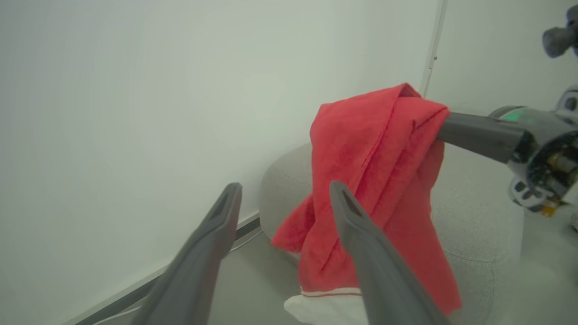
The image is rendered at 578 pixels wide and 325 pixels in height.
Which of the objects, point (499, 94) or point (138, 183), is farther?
point (499, 94)

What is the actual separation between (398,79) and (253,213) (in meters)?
1.20

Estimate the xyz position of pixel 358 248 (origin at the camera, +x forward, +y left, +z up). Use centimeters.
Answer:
(7.7, -2.4, -2.7)

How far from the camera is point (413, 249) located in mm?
192

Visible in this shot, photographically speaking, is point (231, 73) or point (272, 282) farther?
point (272, 282)

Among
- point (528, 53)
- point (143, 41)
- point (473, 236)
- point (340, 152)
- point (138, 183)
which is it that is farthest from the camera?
point (528, 53)

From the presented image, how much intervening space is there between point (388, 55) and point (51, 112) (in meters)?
1.31

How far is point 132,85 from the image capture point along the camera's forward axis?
44.2 centimetres

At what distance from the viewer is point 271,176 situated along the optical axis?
1.995ft

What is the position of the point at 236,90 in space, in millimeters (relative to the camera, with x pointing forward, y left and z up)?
(613, 152, 226)

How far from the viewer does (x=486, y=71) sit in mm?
1177

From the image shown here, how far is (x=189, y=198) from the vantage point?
633mm

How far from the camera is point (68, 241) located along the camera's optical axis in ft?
1.49

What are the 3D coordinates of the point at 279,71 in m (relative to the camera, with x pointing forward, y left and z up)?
(0.690, 0.036, 0.317)

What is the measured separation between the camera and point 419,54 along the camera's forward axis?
1.41 metres

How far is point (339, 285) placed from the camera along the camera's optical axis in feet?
0.59

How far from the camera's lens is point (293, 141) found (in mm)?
863

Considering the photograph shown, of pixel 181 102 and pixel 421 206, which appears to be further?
pixel 181 102

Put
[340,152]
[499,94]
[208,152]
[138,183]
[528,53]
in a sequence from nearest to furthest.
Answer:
1. [340,152]
2. [138,183]
3. [208,152]
4. [528,53]
5. [499,94]

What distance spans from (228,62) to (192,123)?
0.601 feet

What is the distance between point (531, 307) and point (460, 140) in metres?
0.65

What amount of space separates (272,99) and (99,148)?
472mm

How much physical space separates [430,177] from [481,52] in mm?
1504
